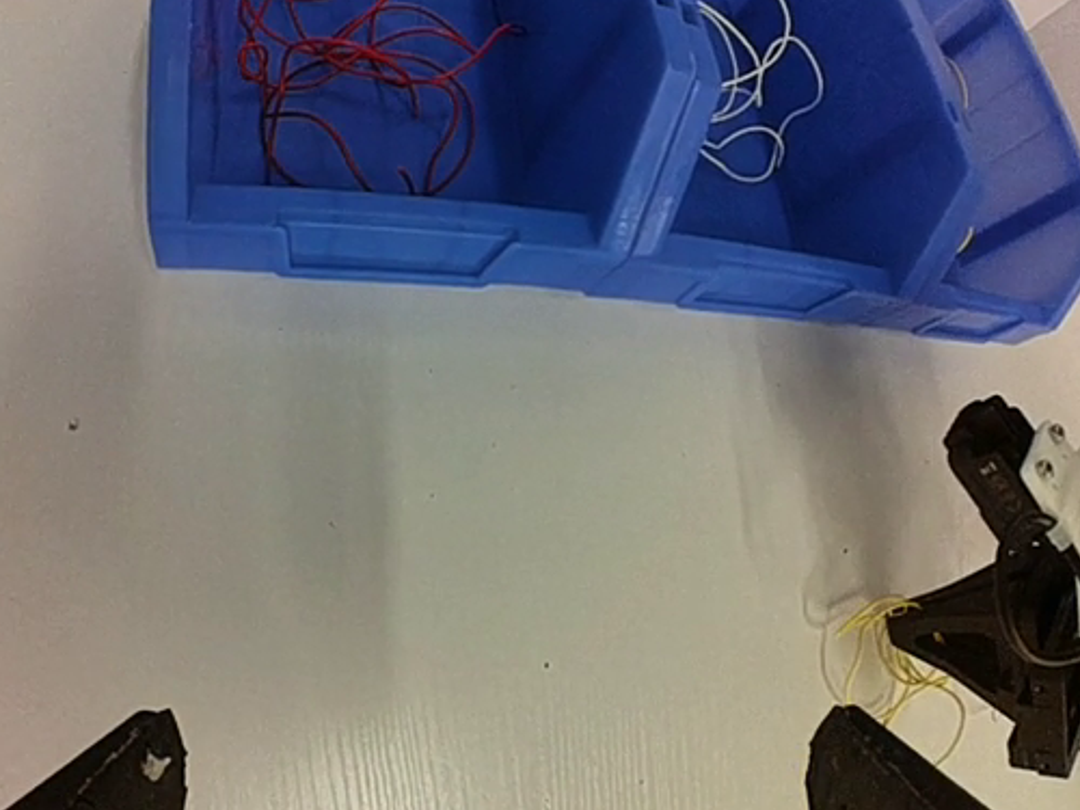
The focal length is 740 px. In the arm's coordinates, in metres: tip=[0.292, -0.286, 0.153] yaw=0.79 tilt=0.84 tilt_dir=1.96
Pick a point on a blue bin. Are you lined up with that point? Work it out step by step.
Blue bin: pixel (592, 102)
Going straight down, the gripper lands at: (318, 677)
Gap right in the image ≈ 0.066 m
Gap up in the image ≈ 0.186 m
Image right, in the arm's axes = (cos(yaw), sin(yaw)) = (cos(0.79), sin(0.79)) = (0.704, 0.710)
Image up, in the arm's axes = (-sin(yaw), cos(yaw)) = (-0.710, 0.704)
Move = gap right × image right + gap up × image up = 0.066 × (0.704, 0.710) + 0.186 × (-0.710, 0.704) = (-0.086, 0.178) m
Goal = tip + move = (0.292, -0.286) + (-0.086, 0.178) = (0.206, -0.108) m
Length of the move = √((-0.086)² + 0.178²) = 0.198 m
Lined up (within 0.02 m)? 0.198 ≥ 0.02, so no
